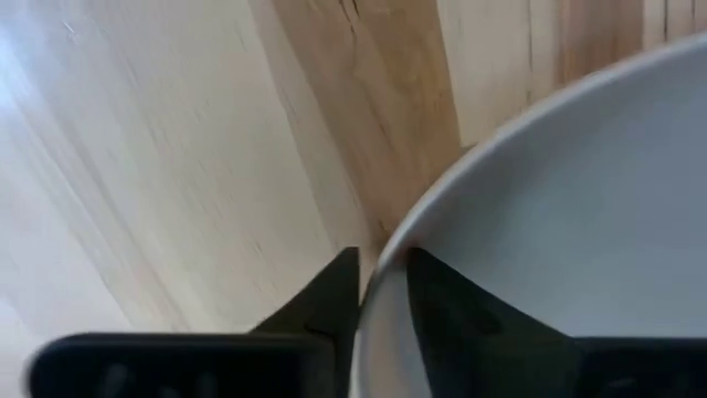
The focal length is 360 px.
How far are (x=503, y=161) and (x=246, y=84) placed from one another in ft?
0.236

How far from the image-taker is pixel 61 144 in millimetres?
111

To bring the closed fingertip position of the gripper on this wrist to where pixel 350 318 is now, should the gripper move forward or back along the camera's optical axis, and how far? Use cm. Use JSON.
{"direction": "back", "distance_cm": 3.7}

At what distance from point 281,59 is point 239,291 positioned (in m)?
0.080

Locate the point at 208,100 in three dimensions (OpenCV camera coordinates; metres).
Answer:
(-0.042, -0.029, 0.101)

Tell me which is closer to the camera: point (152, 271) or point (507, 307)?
point (507, 307)

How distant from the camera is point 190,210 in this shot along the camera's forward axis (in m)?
0.116

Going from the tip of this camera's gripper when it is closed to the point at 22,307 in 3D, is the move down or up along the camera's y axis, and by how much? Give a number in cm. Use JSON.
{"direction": "down", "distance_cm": 2.3}

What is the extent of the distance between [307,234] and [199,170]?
0.039m

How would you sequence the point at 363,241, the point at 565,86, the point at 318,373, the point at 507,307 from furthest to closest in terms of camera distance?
1. the point at 363,241
2. the point at 565,86
3. the point at 507,307
4. the point at 318,373

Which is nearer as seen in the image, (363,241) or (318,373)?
(318,373)

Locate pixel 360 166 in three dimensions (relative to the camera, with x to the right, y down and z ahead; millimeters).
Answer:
(1, -10, 105)

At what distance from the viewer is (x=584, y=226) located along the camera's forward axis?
0.101 metres

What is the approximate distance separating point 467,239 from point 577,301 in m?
0.044

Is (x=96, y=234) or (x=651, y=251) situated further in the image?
(x=96, y=234)

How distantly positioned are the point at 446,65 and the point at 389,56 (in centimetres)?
1.5

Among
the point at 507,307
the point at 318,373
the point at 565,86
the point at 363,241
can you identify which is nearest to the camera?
the point at 318,373

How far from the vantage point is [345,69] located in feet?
0.309

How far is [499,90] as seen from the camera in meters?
0.093

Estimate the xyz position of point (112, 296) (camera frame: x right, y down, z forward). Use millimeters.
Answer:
(-92, 36, 134)

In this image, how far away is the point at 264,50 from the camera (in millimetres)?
94

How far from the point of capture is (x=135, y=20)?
0.094m

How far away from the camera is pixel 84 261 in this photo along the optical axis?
12.9cm

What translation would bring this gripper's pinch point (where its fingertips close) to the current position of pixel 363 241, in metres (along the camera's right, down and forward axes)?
(-0.007, -0.006, 0.005)

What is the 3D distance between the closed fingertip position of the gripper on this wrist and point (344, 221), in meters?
0.019

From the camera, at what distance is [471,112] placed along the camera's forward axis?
0.313 feet
